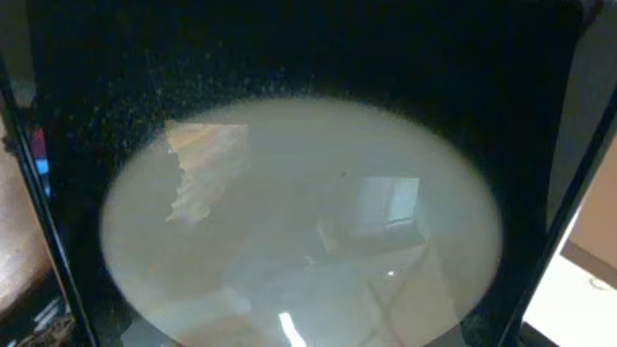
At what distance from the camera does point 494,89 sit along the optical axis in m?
0.061

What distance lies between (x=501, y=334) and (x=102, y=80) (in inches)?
2.83

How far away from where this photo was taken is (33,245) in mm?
404

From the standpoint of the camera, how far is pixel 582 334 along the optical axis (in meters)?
2.915

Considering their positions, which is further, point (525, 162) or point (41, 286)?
point (41, 286)

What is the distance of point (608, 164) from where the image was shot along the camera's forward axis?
82.7 centimetres

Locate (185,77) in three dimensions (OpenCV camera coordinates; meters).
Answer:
(-0.014, -0.011, 0.060)

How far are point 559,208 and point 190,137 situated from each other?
5.0cm

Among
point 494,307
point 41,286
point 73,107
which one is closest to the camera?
point 73,107

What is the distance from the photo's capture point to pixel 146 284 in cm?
8.1

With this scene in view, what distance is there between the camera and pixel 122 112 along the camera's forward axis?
63 millimetres

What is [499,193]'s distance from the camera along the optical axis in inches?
2.74

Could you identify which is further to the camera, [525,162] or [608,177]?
[608,177]

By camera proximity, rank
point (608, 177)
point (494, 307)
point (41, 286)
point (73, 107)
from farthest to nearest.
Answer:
point (608, 177) → point (41, 286) → point (494, 307) → point (73, 107)

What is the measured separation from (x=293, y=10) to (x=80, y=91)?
27 mm

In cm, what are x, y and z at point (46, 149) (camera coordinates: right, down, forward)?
(-3.3, -0.3, 6.6)

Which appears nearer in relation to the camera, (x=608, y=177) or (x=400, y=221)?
(x=400, y=221)

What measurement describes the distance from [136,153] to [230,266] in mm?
23

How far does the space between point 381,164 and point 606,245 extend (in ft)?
3.206

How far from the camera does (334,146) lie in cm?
6.5

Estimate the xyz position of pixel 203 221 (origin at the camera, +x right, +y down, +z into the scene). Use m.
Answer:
(-0.015, 0.007, 0.073)

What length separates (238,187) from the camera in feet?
0.228

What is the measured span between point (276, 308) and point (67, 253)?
0.033 meters
